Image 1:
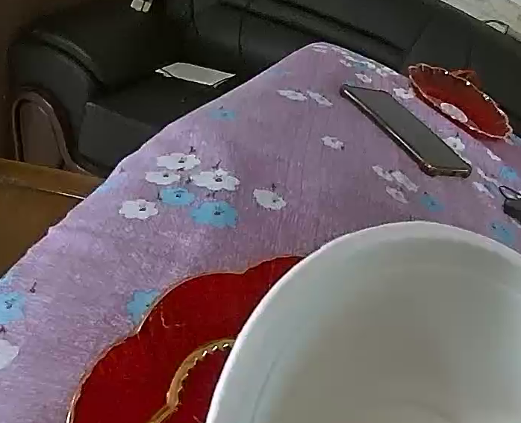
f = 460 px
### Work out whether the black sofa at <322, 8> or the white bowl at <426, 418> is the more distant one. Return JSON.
{"estimate": "black sofa"}

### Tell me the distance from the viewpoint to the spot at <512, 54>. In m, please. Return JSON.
{"estimate_m": 1.311}

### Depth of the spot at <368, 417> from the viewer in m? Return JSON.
{"estimate_m": 0.135}

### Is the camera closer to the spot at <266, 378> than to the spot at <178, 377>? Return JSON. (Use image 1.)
{"estimate": true}

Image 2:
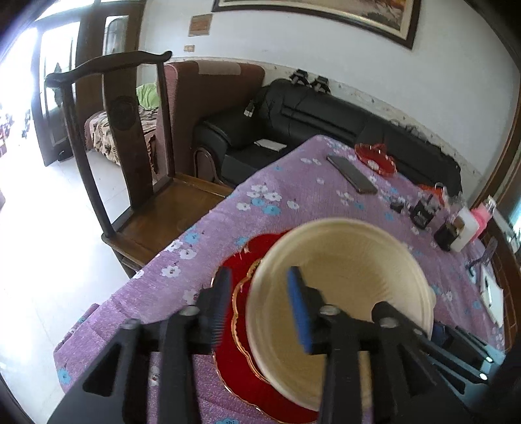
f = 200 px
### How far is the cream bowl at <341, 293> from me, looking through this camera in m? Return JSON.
{"estimate_m": 0.141}

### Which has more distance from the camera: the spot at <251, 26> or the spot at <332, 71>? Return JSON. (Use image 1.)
{"estimate": "spot at <251, 26>"}

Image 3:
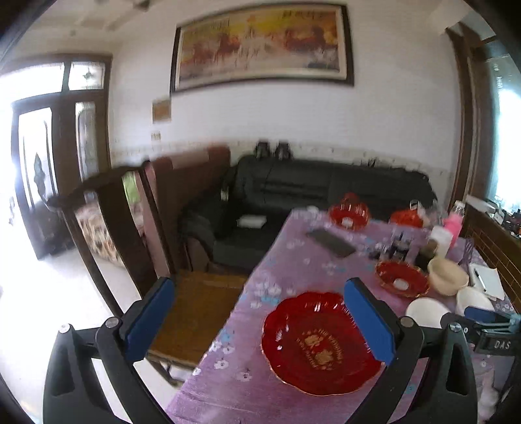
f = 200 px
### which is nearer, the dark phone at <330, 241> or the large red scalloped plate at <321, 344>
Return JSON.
{"estimate": "large red scalloped plate"}

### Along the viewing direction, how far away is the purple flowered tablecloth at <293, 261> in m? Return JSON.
{"estimate_m": 0.495}

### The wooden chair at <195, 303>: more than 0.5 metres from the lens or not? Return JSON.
{"estimate": true}

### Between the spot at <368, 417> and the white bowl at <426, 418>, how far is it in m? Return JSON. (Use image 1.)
{"estimate_m": 0.026}

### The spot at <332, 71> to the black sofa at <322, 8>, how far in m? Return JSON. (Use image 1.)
{"estimate_m": 0.963}

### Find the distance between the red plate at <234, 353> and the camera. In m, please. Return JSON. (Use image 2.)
{"estimate_m": 0.132}

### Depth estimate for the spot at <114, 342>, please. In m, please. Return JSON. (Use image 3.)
{"estimate_m": 0.049}

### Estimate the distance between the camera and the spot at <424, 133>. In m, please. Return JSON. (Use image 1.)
{"estimate_m": 0.485}

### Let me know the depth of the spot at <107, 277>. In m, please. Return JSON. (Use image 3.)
{"estimate_m": 1.347}

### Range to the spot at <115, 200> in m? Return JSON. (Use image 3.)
{"estimate_m": 0.507}

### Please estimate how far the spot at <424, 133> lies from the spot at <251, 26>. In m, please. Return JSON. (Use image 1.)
{"estimate_m": 1.072}

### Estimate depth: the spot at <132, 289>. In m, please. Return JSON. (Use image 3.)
{"estimate_m": 1.283}

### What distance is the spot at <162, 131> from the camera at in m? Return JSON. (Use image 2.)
{"estimate_m": 1.080}

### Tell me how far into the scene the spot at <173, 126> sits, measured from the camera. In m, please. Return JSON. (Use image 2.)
{"estimate_m": 1.023}

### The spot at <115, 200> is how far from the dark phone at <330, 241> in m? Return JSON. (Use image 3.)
{"estimate_m": 0.687}

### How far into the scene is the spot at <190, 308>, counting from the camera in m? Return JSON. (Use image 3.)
{"estimate_m": 0.665}

